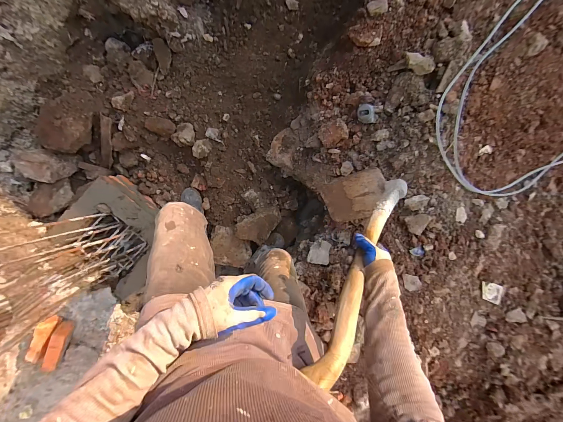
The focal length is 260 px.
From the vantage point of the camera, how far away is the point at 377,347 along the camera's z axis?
45.4 cm

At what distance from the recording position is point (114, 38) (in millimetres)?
1064

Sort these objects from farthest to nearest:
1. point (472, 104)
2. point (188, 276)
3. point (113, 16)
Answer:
point (113, 16), point (472, 104), point (188, 276)

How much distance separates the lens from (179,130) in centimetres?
108.8

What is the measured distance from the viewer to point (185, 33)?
97.0 cm

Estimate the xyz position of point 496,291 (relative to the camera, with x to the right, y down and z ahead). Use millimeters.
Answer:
(731, 275, 894)

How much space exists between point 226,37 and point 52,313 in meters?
1.25

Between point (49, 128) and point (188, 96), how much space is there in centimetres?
55.1

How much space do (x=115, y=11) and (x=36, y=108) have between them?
493mm

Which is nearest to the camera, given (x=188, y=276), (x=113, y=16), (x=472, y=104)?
(x=188, y=276)

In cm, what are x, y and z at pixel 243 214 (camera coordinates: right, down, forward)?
(-17.7, 1.7, 122.5)

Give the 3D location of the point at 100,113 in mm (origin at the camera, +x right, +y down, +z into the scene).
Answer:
(-716, -383, 1040)

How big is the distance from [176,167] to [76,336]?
30.02 inches

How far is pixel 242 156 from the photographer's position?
1156 mm

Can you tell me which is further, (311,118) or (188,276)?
(311,118)

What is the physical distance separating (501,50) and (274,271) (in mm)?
990

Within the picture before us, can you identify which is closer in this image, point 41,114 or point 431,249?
point 431,249

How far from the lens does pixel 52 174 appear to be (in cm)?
108.8

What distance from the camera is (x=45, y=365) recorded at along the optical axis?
37.18 inches

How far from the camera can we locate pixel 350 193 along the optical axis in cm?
84.1

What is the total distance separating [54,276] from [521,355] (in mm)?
1699

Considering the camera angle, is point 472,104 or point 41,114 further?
point 41,114

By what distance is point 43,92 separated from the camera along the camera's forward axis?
102.6 cm
